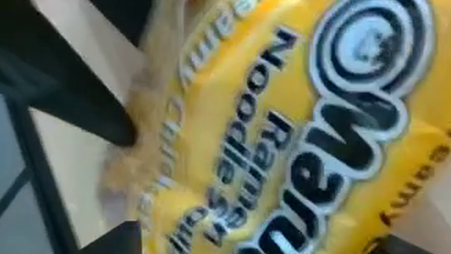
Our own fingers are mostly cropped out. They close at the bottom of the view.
The yellow Maruchan Creamy Chicken packet located at column 344, row 35 sits 5 cm from the gripper's fingertips.
